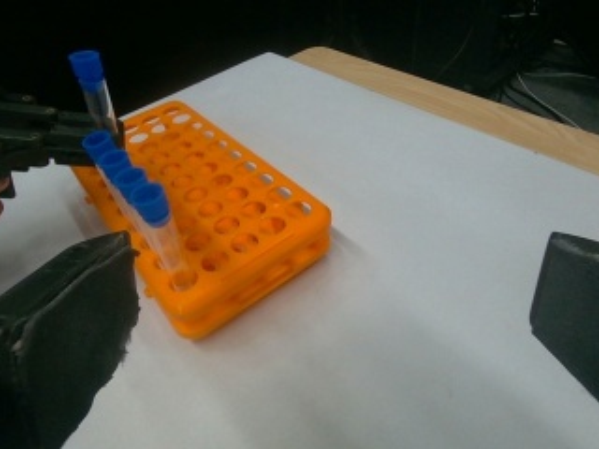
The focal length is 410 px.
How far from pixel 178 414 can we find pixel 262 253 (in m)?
0.106

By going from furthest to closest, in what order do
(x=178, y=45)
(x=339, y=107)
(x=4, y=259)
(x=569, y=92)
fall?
1. (x=569, y=92)
2. (x=178, y=45)
3. (x=339, y=107)
4. (x=4, y=259)

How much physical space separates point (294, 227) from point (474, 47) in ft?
4.754

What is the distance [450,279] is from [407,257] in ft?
0.112

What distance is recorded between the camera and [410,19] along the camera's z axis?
55.41 inches

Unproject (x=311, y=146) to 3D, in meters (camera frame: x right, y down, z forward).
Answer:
(0.012, -0.079, 0.417)

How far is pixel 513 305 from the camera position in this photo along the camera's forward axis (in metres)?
0.266

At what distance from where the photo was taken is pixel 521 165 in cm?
36.5

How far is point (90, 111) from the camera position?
0.812 feet

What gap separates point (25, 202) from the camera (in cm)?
39.5

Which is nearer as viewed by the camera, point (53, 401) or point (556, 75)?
point (53, 401)

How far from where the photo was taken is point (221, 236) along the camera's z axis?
26.7 cm

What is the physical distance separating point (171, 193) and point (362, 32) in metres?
1.422

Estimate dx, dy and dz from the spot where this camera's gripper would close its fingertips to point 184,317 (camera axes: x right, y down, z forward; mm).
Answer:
(-73, 47, 121)

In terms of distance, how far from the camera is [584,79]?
1680 mm

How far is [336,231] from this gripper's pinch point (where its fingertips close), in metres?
0.218

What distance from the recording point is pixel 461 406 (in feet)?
0.737

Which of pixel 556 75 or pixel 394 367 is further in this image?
pixel 556 75

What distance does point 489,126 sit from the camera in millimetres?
451

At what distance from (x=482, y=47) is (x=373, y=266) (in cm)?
143.2

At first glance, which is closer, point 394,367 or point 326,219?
point 394,367

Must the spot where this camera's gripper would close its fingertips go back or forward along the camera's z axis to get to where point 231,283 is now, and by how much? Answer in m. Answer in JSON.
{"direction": "forward", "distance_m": 0.131}

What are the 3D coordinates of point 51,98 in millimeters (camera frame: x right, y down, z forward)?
(-597, -304, 959)

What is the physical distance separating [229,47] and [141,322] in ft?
3.997

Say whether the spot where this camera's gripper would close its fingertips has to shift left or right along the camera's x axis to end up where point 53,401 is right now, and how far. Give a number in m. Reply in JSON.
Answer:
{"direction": "left", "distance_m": 0.044}

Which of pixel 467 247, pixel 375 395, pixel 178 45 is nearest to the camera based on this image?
pixel 375 395

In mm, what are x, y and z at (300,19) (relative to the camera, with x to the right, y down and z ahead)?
(3, -752, 1485)
